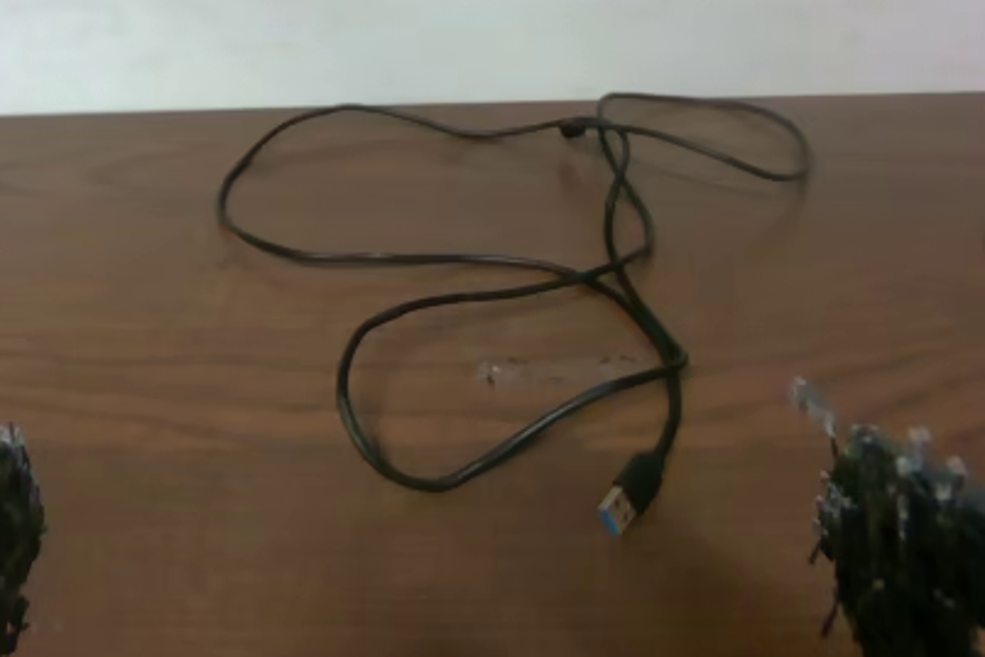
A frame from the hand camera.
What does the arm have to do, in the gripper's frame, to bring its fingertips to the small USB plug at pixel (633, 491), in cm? 8.0 right / 13.6 down / 15.2 forward
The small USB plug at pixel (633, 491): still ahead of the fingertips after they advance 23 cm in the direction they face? no
